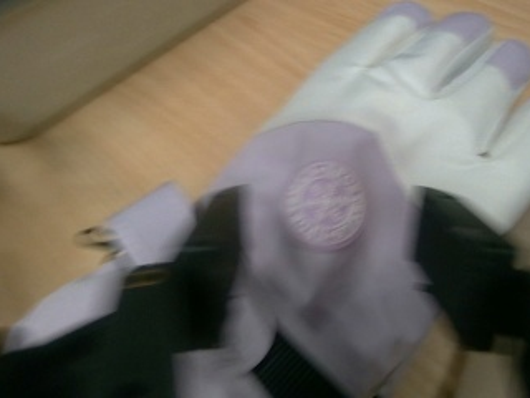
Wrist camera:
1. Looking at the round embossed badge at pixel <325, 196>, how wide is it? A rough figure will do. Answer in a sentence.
Side to side, the width of the round embossed badge at pixel <325, 196> is about 22 millimeters.
